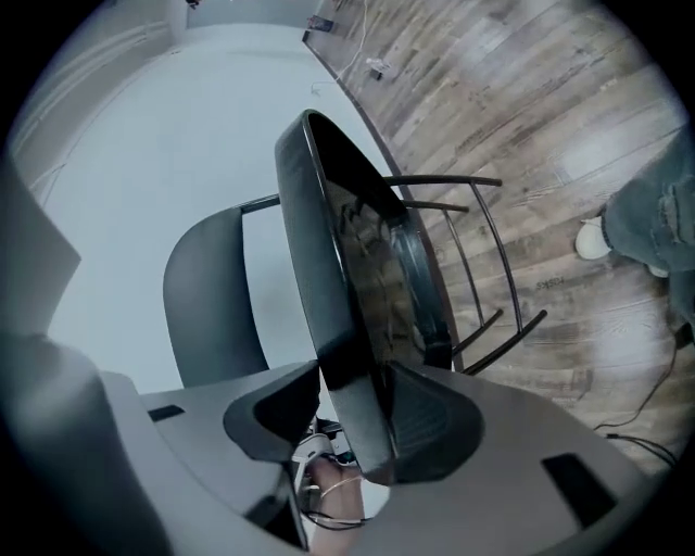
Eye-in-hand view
Find the distance between the surface at (421, 164) and the camera. Give it in cm.
=> 67.0 centimetres
Find the distance between the surface at (400, 167) and the camera. Give it in cm.
=> 77.5 centimetres
Find the distance between the surface at (420, 152) and the camera. Give it in cm.
=> 65.6 centimetres
Find the distance between the surface at (392, 162) and the camera. Give it in cm.
=> 79.1 centimetres
Find the distance between the surface at (462, 328) and the camera. Give it in cm.
=> 65.1 centimetres
how far between the surface at (392, 162) and the surface at (462, 328)
Give it in cm.
=> 93.3 centimetres
